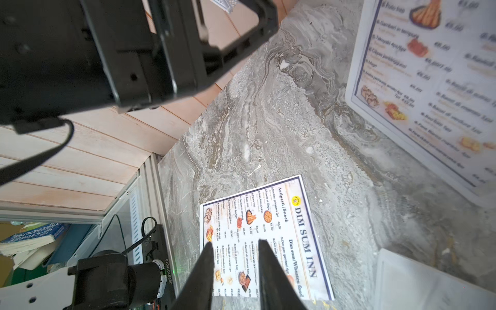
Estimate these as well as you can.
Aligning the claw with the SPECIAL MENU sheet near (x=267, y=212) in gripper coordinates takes 0.044 metres to the right and 0.108 metres down.
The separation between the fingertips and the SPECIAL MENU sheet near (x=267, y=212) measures 0.181 metres.
